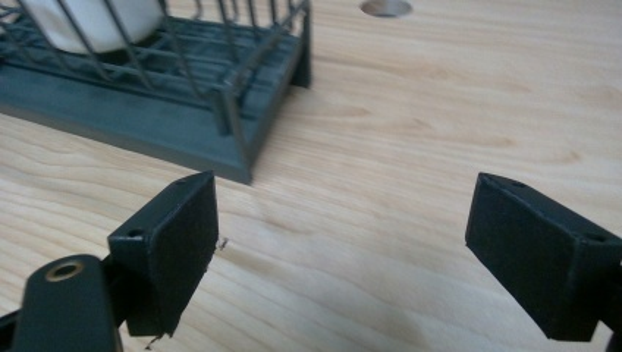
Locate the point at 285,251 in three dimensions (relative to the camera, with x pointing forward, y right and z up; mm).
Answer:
(143, -11, -34)

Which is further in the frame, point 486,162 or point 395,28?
point 395,28

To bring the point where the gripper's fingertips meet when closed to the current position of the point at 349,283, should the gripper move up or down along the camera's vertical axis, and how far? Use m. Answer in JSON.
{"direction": "down", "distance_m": 0.039}

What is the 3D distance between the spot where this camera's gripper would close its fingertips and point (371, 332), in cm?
5.6

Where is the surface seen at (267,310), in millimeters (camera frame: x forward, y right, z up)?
(127, -17, -54)

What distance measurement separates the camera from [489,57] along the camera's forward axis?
0.771ft

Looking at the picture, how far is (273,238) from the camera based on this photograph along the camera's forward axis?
5.80 inches

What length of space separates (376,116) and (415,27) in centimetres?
12.7

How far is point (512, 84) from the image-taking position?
0.697ft

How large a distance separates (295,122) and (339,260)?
9.3 centimetres

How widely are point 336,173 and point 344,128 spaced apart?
1.41 inches

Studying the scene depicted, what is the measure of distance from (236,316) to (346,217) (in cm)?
6.4

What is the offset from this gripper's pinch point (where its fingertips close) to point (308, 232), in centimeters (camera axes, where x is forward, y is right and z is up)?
(3.6, -1.0, -2.0)

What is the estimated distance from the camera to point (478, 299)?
0.415 ft

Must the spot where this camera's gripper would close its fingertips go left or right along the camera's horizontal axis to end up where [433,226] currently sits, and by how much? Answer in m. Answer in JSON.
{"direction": "right", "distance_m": 0.048}

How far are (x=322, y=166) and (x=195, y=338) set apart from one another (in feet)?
0.33

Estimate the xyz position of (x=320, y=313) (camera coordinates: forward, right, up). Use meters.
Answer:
(0.126, 0.004, -0.054)

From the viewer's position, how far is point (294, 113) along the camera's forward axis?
20.3 cm

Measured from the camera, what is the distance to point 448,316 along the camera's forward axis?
12.3cm

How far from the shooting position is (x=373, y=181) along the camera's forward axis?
16.6cm

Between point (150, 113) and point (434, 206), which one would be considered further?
point (150, 113)

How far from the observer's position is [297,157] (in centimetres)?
17.9

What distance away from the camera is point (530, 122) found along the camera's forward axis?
188 mm

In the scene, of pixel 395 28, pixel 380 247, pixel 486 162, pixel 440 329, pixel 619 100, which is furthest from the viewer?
pixel 395 28

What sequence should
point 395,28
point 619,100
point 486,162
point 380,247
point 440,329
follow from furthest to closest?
point 395,28 → point 619,100 → point 486,162 → point 380,247 → point 440,329

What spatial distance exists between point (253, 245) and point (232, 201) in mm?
28

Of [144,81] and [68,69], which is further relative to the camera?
[68,69]
